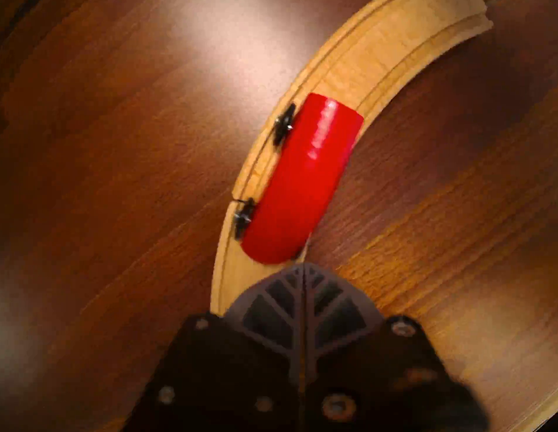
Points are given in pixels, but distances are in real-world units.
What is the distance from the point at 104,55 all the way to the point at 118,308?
129 mm

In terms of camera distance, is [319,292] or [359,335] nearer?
[359,335]

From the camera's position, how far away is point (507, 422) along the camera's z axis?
0.180m

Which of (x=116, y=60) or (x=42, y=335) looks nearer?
(x=116, y=60)

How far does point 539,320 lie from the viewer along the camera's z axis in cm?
16.2

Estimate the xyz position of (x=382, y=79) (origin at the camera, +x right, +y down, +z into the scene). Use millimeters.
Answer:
(48, -63, 122)

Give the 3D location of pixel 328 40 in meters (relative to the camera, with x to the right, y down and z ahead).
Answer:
(0.022, -0.081, 0.121)

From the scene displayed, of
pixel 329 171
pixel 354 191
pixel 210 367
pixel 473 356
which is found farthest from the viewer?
pixel 473 356

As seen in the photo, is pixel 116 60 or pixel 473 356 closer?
pixel 116 60

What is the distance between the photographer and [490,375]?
16.8 cm

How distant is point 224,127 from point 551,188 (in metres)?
0.197

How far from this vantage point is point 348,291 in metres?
0.096

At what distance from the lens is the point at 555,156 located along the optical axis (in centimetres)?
14.0

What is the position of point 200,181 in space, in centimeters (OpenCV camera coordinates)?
(-3.8, -1.6, 13.9)

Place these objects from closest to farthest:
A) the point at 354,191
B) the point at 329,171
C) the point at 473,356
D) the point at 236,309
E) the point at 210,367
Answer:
1. the point at 210,367
2. the point at 236,309
3. the point at 329,171
4. the point at 354,191
5. the point at 473,356

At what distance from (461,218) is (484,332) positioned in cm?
7.9

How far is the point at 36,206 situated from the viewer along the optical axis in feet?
0.455

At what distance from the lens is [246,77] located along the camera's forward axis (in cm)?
12.9

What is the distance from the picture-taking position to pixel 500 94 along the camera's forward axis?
0.133 metres

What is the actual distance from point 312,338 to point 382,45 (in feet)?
0.412

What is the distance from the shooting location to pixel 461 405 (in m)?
0.050

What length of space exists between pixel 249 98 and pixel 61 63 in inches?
3.91

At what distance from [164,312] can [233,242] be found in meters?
0.056
